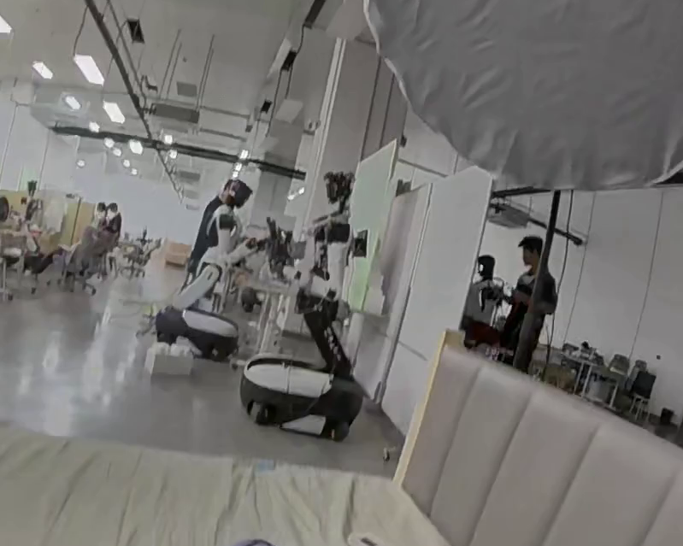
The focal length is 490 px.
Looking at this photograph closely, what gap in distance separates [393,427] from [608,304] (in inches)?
255.85

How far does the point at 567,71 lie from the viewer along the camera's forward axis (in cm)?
95.2

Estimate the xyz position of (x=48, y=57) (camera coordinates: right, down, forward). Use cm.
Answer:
(-435.0, -367.6, 635.7)

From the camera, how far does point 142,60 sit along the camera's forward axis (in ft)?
24.312

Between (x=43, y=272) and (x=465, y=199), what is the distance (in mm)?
5535

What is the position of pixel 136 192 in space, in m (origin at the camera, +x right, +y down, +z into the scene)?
(-3.075, -1.328, 6.992)

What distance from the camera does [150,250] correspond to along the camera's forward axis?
6.633 metres

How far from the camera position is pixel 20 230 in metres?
5.426

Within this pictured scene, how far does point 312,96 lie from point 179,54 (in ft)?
7.748

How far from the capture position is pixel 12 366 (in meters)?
2.548

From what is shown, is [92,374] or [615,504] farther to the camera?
[92,374]

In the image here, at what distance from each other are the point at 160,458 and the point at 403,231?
3.315 m

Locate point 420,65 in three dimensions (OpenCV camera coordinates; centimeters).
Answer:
(20.6, -50.0, 112.1)

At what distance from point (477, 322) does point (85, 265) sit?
5.013 m

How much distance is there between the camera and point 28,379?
244.0 cm

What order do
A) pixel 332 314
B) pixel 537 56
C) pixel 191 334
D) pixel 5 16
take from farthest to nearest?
pixel 5 16, pixel 191 334, pixel 332 314, pixel 537 56

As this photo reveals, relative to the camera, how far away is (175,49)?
725.1 cm

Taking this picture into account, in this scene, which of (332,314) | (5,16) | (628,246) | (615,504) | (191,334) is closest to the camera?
(615,504)

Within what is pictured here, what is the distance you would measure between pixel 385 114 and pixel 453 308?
4.217 metres

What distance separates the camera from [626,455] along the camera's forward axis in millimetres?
565

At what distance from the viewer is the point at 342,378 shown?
2.848 metres

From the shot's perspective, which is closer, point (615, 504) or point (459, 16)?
point (615, 504)

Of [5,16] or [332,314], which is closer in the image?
[332,314]
